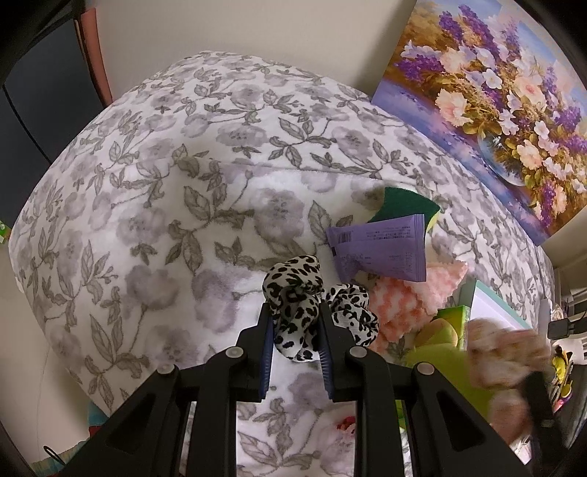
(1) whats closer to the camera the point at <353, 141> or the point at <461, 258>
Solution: The point at <461, 258>
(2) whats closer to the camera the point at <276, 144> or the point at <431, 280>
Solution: The point at <431, 280>
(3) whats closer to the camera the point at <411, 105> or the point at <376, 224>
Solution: The point at <376, 224>
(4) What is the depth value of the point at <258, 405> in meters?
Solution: Approx. 0.181 meters
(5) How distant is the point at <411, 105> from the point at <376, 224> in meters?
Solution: Approx. 0.338 meters
